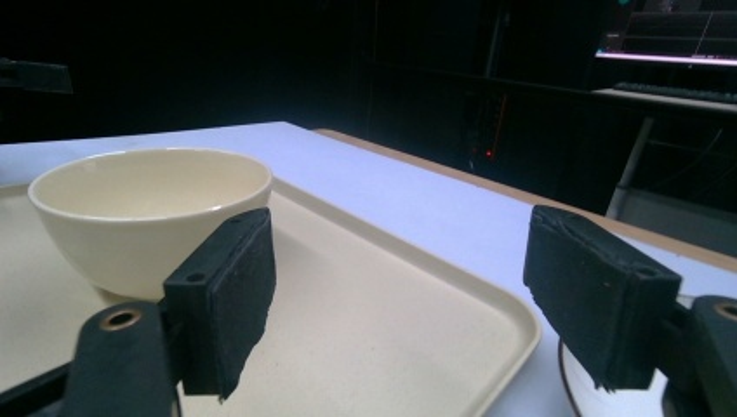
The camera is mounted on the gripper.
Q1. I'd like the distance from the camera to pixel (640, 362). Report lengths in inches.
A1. 2.5 inches

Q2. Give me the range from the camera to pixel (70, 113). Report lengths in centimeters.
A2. 92.0 centimeters

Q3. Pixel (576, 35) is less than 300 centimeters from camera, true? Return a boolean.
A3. true

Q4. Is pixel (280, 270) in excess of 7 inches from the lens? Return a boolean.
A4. true

